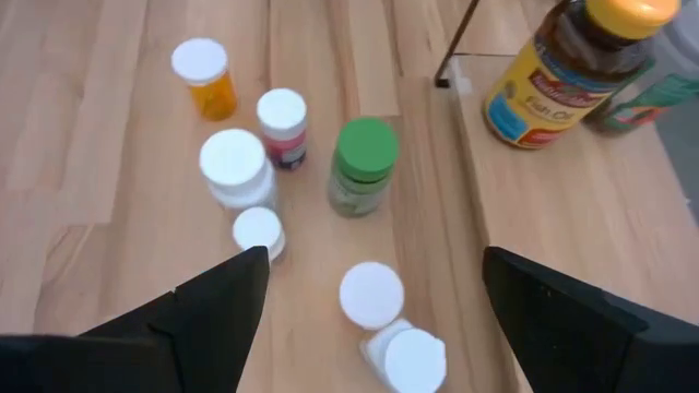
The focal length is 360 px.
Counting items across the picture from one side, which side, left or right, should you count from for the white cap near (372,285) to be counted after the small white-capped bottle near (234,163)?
left
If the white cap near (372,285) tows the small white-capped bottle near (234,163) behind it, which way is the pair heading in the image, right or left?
right
